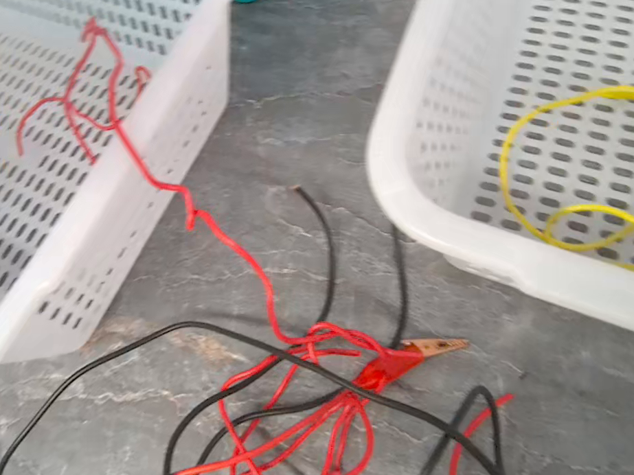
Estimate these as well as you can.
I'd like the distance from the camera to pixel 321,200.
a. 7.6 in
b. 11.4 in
b

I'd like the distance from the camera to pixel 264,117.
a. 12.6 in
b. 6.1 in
a

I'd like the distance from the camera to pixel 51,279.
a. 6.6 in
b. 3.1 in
a

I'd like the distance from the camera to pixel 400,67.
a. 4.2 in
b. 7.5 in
b

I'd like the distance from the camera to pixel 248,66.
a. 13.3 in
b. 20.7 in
a

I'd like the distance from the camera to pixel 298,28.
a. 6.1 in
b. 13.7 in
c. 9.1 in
b

